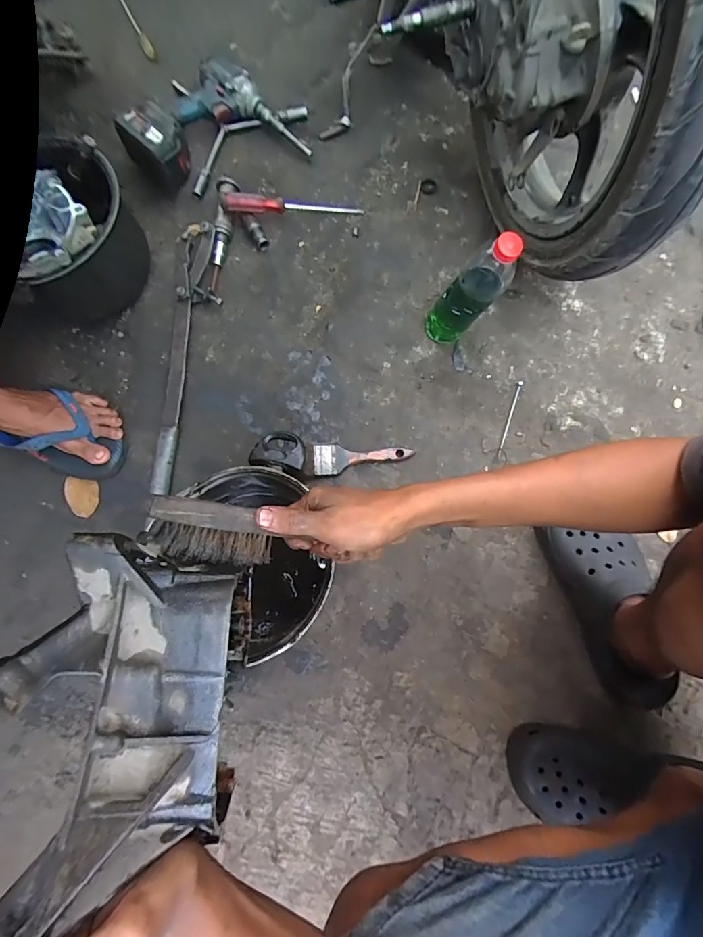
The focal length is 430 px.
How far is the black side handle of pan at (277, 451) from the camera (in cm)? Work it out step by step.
Edges: (250, 452), (306, 452)
Actual span across the view ≈ 7.5 cm
Apparent span = 306 − 250 = 56 px
Distance = focal length × actual span ÷ apparent span = 430 × 7.5 ÷ 56 = 57.6 cm
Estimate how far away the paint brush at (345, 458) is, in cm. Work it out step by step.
Edges: (311, 455), (414, 455)
Actual span across the view ≈ 15.5 cm
Apparent span = 414 − 311 = 103 px
Distance = focal length × actual span ÷ apparent span = 430 × 15.5 ÷ 103 = 64.7 cm
